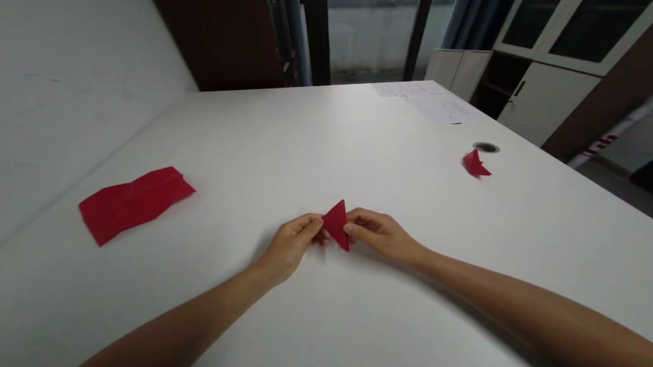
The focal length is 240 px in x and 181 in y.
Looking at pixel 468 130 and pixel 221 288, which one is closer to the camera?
pixel 221 288

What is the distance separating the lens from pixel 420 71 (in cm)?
193.7

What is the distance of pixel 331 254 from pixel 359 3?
2313mm

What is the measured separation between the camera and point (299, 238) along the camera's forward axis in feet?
1.246

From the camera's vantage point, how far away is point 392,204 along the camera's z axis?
57.1 cm

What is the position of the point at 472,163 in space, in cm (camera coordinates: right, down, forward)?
(35.8, -6.5, 56.7)

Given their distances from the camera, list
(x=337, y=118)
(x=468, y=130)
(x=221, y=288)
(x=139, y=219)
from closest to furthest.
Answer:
1. (x=221, y=288)
2. (x=139, y=219)
3. (x=468, y=130)
4. (x=337, y=118)

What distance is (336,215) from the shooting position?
0.371 metres

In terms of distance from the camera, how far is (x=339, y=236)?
372mm

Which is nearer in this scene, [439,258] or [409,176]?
[439,258]

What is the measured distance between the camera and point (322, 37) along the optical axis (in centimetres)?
160.6

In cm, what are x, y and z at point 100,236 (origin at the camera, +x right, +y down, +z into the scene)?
(-42.8, 12.7, 50.1)

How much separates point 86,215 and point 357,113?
0.809m

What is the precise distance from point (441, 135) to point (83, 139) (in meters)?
1.004

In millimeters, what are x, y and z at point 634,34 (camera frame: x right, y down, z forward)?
(1337, -846, 835)

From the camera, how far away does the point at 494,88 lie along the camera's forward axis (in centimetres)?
159.2

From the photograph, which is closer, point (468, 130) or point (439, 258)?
point (439, 258)

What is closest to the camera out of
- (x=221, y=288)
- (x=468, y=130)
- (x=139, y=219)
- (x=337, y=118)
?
(x=221, y=288)

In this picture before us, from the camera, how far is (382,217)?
1.224ft

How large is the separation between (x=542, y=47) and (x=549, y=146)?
78.1 centimetres

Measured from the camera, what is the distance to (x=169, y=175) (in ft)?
1.955

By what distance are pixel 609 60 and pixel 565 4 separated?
0.472 m

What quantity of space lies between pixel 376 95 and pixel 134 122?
35.09 inches
